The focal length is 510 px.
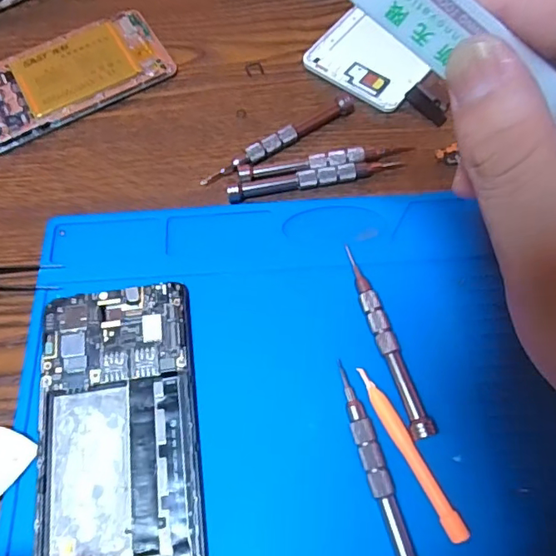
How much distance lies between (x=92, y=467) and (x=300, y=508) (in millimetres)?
97

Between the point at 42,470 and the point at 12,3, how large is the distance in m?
0.33

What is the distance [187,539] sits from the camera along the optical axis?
21.8 centimetres

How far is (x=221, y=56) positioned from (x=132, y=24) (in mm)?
67

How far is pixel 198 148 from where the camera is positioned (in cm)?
31.1

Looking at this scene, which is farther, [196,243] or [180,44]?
[180,44]

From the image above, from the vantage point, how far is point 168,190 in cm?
29.9

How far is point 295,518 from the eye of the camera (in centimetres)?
22.7

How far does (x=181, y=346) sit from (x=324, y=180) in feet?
0.40

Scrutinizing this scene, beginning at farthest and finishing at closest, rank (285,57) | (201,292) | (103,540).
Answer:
(285,57)
(201,292)
(103,540)

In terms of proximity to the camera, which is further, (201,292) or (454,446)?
(201,292)

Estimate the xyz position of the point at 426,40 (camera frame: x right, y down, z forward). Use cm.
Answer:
(3.9, -6.2, 13.3)

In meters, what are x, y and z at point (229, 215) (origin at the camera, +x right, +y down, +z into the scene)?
(-0.028, -0.035, 0.287)

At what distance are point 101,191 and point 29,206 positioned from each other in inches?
1.63

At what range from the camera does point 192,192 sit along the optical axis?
0.30 metres

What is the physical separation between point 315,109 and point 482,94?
20.5cm

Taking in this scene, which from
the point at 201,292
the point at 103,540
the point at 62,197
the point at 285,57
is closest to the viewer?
the point at 103,540

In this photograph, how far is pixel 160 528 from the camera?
0.22 meters

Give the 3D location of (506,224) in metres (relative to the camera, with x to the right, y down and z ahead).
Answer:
(0.057, -0.013, 0.127)

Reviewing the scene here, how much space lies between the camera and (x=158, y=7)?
364 millimetres

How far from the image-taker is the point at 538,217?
4.79 inches

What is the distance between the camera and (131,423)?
239mm

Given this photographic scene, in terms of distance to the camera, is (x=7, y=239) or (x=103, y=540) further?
(x=7, y=239)
